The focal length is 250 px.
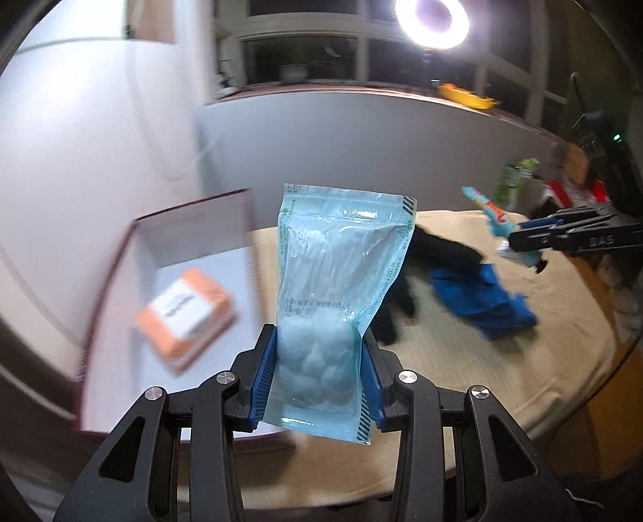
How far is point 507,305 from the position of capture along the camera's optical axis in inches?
9.19

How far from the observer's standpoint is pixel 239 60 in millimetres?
902

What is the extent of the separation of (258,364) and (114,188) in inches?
12.62

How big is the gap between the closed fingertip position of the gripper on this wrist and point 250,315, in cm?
18.1

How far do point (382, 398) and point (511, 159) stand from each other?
3.722ft

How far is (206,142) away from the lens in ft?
1.91

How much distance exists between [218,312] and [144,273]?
0.16 m

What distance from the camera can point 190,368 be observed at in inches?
9.31

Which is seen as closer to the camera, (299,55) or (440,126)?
(440,126)

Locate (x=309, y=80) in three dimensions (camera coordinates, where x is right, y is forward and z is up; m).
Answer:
(-0.037, 1.001, 0.950)

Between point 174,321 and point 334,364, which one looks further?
point 174,321

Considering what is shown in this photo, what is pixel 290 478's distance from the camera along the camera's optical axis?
0.16 m

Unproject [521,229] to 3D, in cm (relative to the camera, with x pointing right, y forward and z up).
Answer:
(18.5, 16.4, 3.3)

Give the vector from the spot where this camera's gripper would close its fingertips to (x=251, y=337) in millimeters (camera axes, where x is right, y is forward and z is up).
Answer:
(-75, 139, -47)

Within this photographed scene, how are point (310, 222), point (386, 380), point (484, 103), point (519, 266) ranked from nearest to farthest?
point (386, 380), point (310, 222), point (519, 266), point (484, 103)

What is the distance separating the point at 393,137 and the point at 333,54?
809mm

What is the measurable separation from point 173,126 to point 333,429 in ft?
1.88

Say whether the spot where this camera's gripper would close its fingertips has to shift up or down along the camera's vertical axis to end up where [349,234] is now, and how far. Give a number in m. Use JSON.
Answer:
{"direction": "up", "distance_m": 0.050}

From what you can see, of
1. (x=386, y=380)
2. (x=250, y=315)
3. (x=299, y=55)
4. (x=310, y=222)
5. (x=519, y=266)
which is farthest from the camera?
(x=299, y=55)

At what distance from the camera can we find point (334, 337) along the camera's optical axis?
0.10 metres

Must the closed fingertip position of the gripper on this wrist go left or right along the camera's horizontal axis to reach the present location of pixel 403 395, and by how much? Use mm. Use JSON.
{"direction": "right", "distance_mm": 29}

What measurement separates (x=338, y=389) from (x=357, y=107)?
0.70 meters

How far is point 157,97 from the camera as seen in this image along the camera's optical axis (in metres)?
0.31

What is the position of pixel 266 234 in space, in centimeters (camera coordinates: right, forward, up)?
(-8.4, 40.5, 5.4)

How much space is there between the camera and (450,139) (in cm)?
66.5

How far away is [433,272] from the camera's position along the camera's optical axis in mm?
288

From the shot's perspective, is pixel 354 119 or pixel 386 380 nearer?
pixel 386 380
